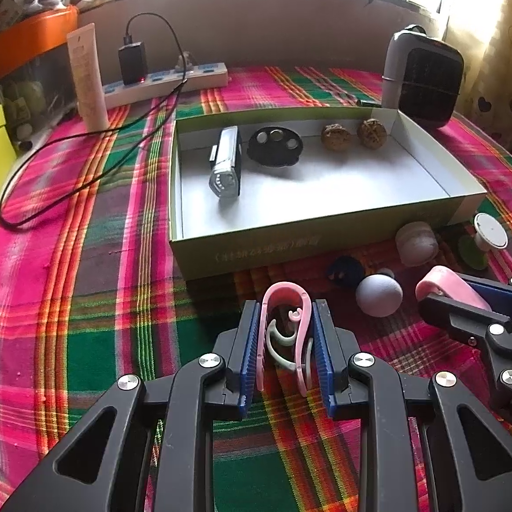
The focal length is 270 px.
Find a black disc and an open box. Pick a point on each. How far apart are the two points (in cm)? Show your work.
Black disc: pixel (274, 144), depth ≈ 21.8 cm
Open box: pixel (285, 243), depth ≈ 14.8 cm
Gap across the image ≈ 8.2 cm
Depth gap = 21.8 - 14.8 = 7.0 cm
Total distance = sqrt(gap across the image^2 + depth gap^2) = sqrt(8.2^2 + 7.0^2) = 10.8 cm
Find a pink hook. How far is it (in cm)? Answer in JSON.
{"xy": [305, 332], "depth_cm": 10.7}
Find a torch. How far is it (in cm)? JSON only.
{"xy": [226, 169], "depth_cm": 17.5}
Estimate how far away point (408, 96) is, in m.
0.286
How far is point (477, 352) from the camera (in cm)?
12.8
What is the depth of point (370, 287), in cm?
13.5
